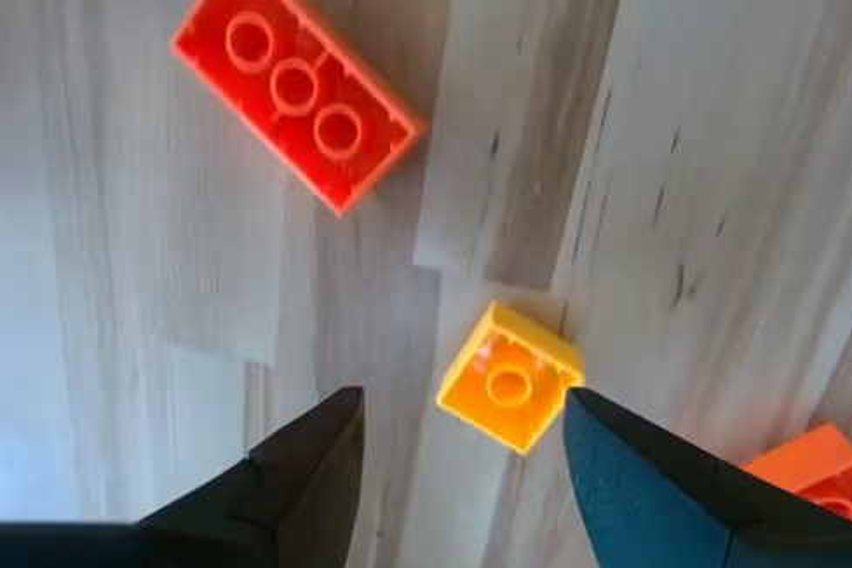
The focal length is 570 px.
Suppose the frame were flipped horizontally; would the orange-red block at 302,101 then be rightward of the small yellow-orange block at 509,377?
Yes
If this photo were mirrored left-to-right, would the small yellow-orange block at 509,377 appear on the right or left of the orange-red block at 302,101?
Left
